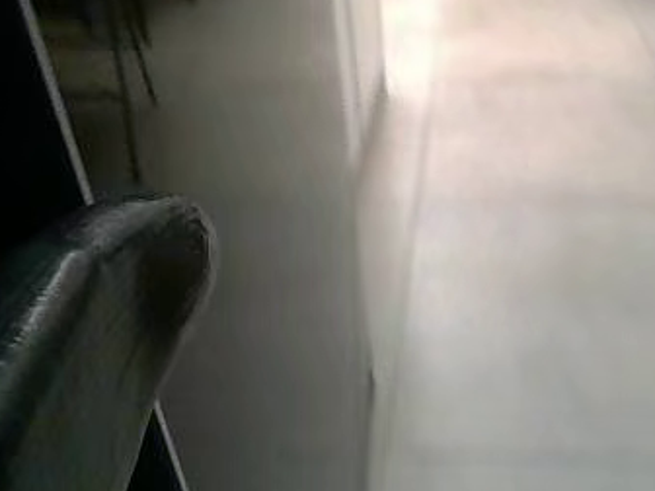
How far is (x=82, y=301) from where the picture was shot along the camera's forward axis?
0.241 ft

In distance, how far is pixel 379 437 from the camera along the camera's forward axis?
1041mm

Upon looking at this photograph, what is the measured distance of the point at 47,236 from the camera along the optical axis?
81mm

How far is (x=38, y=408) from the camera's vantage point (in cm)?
6.5

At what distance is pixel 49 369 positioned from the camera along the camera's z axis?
67 millimetres

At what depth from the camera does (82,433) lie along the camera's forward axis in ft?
0.240

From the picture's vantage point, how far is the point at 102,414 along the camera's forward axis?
77 mm

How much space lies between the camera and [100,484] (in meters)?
0.079

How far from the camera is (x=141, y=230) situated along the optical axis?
87 millimetres
